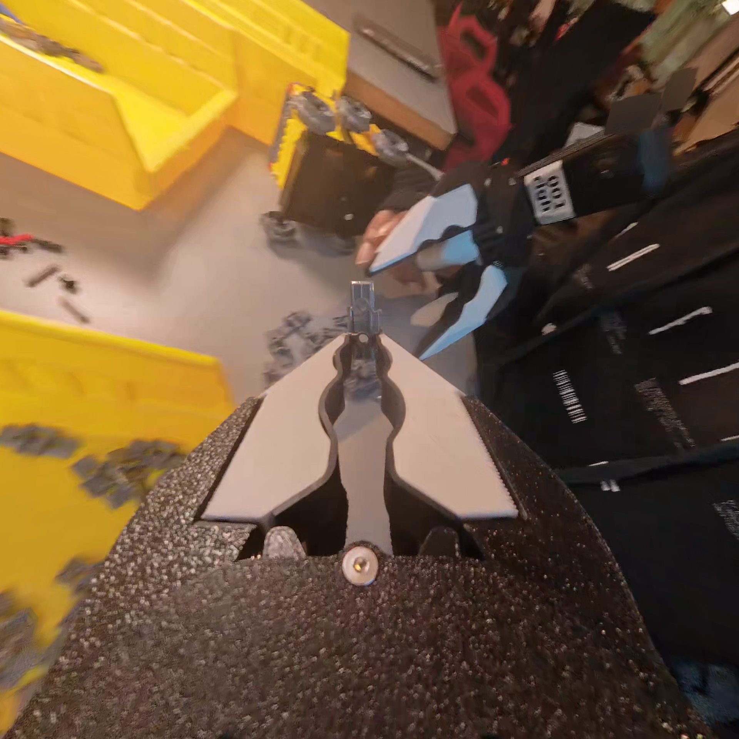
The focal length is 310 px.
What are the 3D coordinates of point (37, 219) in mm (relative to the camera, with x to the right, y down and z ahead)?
(-268, -121, 251)

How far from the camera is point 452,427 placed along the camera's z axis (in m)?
0.086

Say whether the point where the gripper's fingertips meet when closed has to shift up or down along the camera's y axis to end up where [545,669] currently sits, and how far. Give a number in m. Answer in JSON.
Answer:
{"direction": "down", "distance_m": 0.055}

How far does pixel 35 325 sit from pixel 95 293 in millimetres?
146

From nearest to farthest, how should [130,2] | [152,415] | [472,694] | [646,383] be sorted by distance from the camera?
1. [472,694]
2. [152,415]
3. [646,383]
4. [130,2]

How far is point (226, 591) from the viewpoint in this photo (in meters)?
0.049

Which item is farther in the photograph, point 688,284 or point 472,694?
point 688,284

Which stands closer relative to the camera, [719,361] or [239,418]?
[239,418]

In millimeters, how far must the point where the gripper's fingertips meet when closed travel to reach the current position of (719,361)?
237

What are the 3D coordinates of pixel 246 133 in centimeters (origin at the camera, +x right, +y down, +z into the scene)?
(-16.6, -31.9, 41.8)

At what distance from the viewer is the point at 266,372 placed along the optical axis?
10.57 inches

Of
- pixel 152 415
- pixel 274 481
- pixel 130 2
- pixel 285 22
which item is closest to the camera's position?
pixel 274 481

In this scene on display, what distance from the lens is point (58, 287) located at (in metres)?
0.233

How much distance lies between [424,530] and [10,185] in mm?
404

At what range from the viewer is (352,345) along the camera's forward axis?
0.144m

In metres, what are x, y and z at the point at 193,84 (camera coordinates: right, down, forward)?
(-0.205, -0.330, 0.359)

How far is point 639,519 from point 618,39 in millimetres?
1116

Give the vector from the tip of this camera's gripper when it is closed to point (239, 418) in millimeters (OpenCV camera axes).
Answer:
(-37, 28, -65)

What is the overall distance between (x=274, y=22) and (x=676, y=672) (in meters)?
0.831

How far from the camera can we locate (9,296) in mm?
217

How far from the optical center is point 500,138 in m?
0.887

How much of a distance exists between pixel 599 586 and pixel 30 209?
0.408 meters

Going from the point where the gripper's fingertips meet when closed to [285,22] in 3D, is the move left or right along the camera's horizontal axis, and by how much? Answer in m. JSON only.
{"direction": "left", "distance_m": 0.124}

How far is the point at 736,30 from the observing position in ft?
11.534

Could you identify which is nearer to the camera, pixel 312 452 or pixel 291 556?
pixel 291 556

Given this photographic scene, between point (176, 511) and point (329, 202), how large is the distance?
1.082 ft

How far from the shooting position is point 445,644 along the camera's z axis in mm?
44
